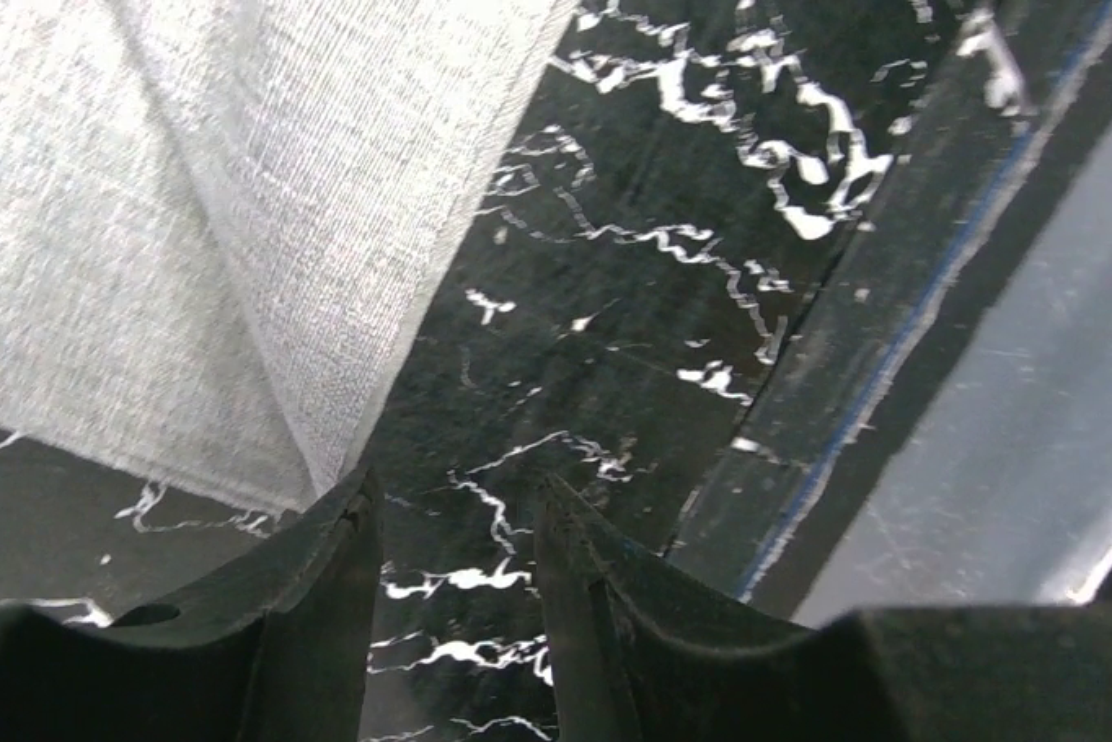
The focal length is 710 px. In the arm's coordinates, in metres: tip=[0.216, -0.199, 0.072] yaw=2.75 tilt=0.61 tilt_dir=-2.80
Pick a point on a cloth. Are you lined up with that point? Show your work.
Cloth: at (136, 194)
Spot straight below the gripper: (360, 374)
Offset right in the image ≈ -0.048 m
Offset up in the image ≈ 0.055 m
Image right, in the arm's axes = (cos(yaw), sin(yaw)) = (cos(2.75), sin(2.75)) = (-0.924, 0.382)
Image up, in the arm's axes = (-sin(yaw), cos(yaw)) = (-0.382, -0.924)
Move = offset right × image right + offset up × image up = -0.048 × (-0.924, 0.382) + 0.055 × (-0.382, -0.924) = (0.023, -0.069) m
New position = tip + move = (0.216, -0.199) + (0.023, -0.069) = (0.239, -0.268) m
Distance to move = √(0.023² + (-0.069)²) = 0.073 m
Lined up (within 0.02 m)? 0.073 ≥ 0.02, so no
